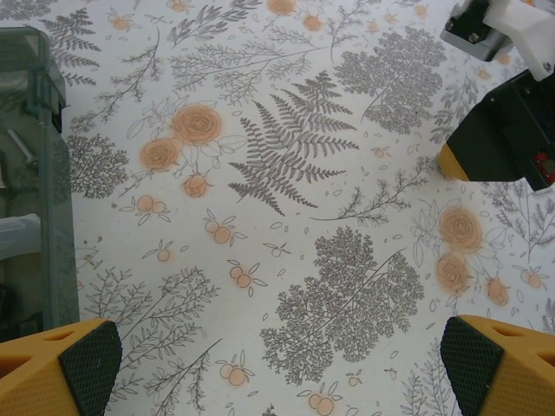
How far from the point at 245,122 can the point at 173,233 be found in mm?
114

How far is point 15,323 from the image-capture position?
0.662ft

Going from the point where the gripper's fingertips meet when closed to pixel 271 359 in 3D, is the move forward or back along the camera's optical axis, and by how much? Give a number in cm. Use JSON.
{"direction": "forward", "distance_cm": 13.0}

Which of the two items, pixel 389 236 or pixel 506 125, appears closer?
pixel 506 125

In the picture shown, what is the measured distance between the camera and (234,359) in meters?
0.220

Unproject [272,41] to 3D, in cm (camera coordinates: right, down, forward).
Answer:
(-0.1, -16.5, 33.5)

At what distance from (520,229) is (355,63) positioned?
0.709 ft

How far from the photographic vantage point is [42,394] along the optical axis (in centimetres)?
6.5

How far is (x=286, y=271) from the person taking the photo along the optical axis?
0.248 metres

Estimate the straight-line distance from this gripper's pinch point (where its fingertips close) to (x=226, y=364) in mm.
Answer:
145

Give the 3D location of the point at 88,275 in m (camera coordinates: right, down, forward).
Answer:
(-0.123, 0.045, 0.226)

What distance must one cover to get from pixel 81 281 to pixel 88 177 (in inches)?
3.04

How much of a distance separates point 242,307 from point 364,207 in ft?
0.413

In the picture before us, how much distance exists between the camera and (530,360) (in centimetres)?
6.5

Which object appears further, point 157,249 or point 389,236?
point 389,236

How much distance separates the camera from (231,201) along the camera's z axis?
0.262 meters

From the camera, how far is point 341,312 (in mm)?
243

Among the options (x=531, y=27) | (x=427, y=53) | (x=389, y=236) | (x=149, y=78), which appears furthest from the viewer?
(x=427, y=53)

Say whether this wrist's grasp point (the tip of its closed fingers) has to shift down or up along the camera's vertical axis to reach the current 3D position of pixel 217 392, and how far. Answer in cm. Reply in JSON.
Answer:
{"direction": "down", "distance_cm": 8.0}

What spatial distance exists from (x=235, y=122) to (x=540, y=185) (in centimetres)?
22.1

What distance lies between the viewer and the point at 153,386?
0.207 metres

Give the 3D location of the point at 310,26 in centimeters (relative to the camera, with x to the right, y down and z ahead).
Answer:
(3.8, -18.9, 35.2)

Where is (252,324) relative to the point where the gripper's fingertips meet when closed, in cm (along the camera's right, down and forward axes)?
(-1.6, 4.4, 13.7)

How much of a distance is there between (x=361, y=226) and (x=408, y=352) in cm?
9.7

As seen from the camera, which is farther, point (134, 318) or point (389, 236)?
point (389, 236)

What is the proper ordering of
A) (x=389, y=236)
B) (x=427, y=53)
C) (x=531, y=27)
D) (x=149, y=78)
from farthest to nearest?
(x=427, y=53) > (x=149, y=78) > (x=389, y=236) > (x=531, y=27)

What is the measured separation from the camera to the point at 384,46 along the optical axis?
358mm
